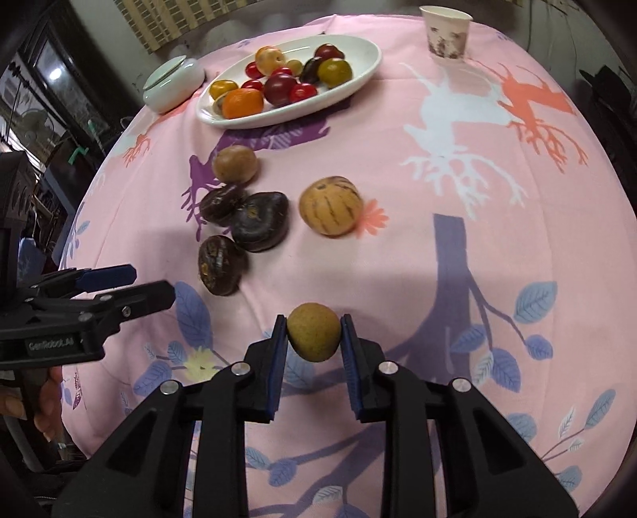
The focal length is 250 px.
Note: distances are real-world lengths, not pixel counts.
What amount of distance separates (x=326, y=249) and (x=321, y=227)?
20 mm

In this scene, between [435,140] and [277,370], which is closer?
[277,370]

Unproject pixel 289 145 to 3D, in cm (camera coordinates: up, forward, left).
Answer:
(11.2, 21.9, 2.6)

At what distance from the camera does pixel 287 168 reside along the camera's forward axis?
20.9cm

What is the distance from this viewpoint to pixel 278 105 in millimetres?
234

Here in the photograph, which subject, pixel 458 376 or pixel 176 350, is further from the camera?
pixel 176 350

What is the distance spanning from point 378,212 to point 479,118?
16.2cm

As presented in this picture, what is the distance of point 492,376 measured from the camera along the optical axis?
113mm

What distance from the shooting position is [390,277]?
0.506 feet

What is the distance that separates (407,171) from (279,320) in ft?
0.492

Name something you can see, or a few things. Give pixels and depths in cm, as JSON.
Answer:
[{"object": "small tan round fruit", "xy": [313, 336], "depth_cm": 10.7}]

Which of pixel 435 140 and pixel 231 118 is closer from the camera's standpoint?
pixel 435 140

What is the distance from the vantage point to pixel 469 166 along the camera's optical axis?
0.163 meters

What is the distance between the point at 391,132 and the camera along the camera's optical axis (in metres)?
0.196

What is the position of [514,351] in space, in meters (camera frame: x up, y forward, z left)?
(-0.059, 0.113, -0.131)

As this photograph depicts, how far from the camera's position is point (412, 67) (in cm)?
22.9

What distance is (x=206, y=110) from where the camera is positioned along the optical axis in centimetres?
26.1

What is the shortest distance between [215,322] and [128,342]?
0.397 ft
